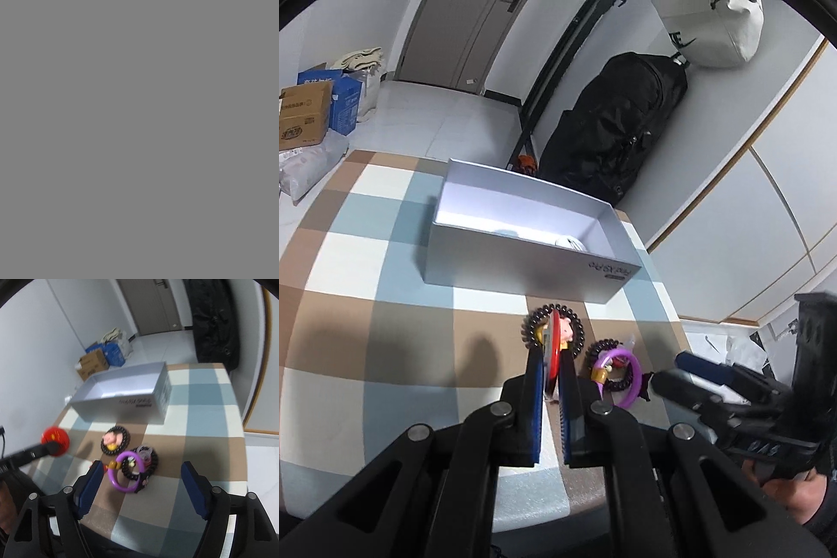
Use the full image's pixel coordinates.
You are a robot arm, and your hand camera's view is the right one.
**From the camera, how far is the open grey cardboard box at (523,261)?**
196 mm

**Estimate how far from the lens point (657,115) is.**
429 mm

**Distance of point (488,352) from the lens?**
182 mm

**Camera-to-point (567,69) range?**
1059 mm

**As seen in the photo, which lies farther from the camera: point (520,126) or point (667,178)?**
Point (520,126)

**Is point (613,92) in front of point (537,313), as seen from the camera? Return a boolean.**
False

